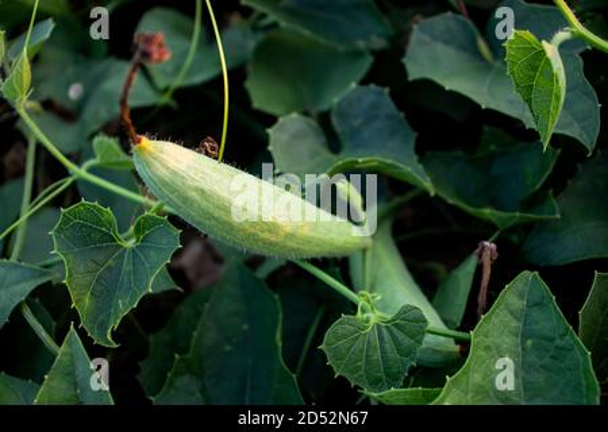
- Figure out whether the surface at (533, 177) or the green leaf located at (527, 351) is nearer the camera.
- The green leaf located at (527, 351)
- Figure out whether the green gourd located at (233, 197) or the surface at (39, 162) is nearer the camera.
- The green gourd located at (233, 197)
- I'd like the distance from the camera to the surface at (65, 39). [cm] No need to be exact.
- 68 centimetres
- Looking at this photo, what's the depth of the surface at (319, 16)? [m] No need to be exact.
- 0.65 metres
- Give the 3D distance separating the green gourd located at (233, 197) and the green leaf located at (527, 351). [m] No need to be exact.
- 0.13 metres
